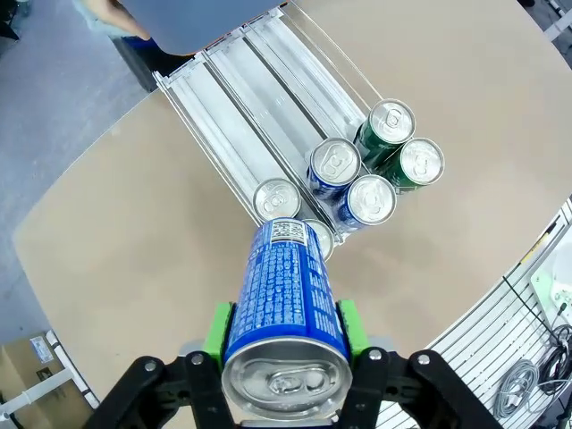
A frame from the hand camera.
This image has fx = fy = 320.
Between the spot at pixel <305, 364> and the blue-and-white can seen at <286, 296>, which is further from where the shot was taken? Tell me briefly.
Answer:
I think the blue-and-white can seen at <286, 296>.
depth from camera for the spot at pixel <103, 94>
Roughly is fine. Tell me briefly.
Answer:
Maybe 1420 millimeters.
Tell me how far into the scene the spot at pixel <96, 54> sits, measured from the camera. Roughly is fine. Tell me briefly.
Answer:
1439 millimeters or so.
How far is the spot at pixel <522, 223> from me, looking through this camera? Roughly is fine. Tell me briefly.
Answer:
It's roughly 452 millimeters from the lens.
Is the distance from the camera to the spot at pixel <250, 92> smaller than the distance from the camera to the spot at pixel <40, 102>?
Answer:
yep
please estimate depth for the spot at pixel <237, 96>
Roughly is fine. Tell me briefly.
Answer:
Looks like 474 millimeters.
